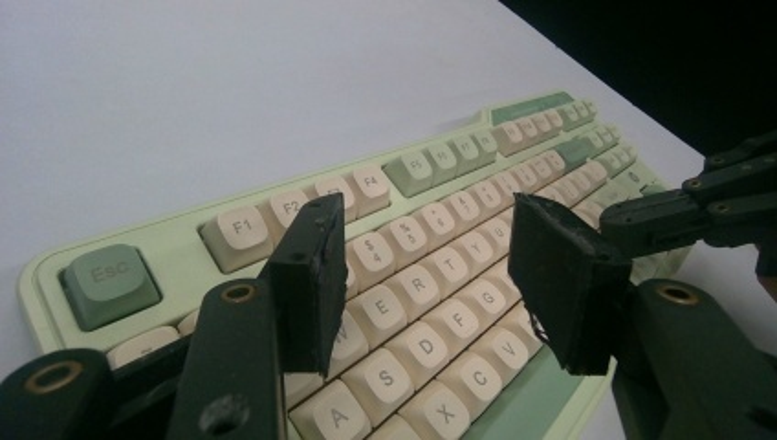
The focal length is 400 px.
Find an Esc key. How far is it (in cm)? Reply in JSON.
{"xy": [109, 279], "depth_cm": 10.3}
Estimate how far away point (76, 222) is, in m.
0.15
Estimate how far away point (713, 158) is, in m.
0.20
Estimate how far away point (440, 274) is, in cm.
15.5
